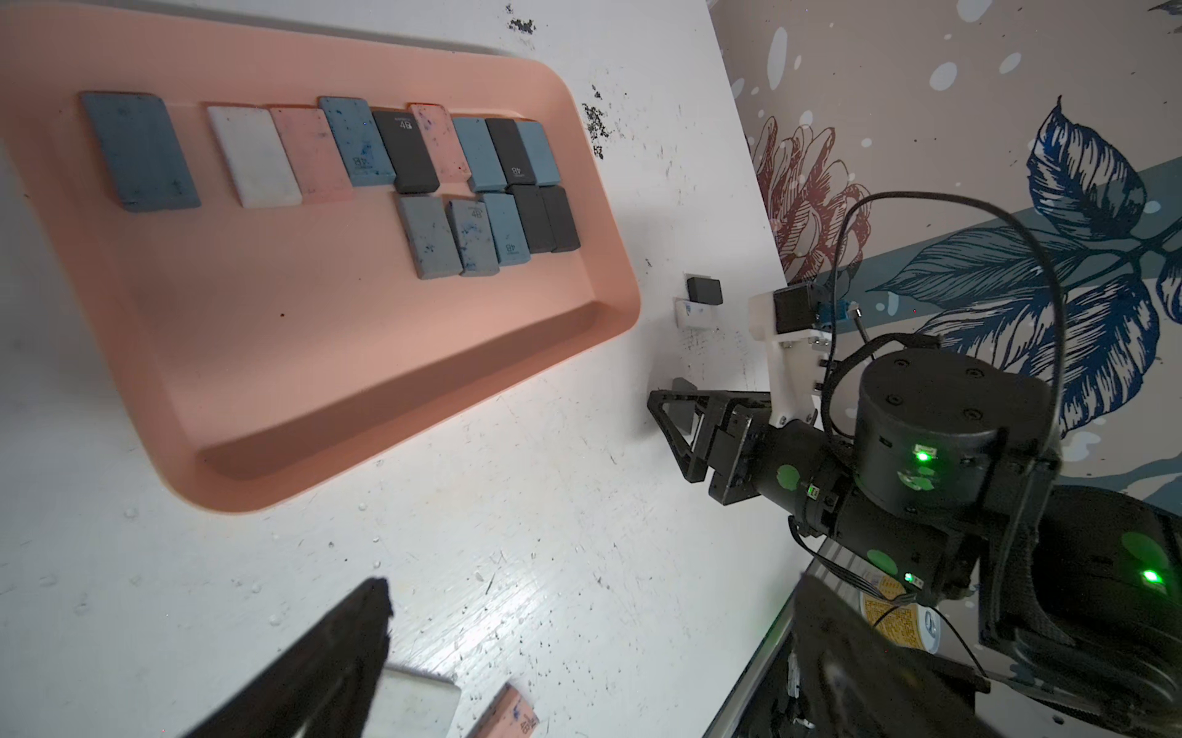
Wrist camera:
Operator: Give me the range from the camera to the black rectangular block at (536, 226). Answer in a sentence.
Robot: The picture puts the black rectangular block at (536, 226) at a depth of 11.8 inches.
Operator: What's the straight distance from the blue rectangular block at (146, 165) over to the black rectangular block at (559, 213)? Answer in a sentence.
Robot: The Euclidean distance from the blue rectangular block at (146, 165) to the black rectangular block at (559, 213) measures 8.6 inches.
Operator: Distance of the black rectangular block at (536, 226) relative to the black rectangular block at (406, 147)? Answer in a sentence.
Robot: A string stretched from the black rectangular block at (406, 147) to the black rectangular block at (536, 226) would measure 3.7 inches.
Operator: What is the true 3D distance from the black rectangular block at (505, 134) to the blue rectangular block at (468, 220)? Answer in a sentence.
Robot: The black rectangular block at (505, 134) and the blue rectangular block at (468, 220) are 3.0 inches apart.
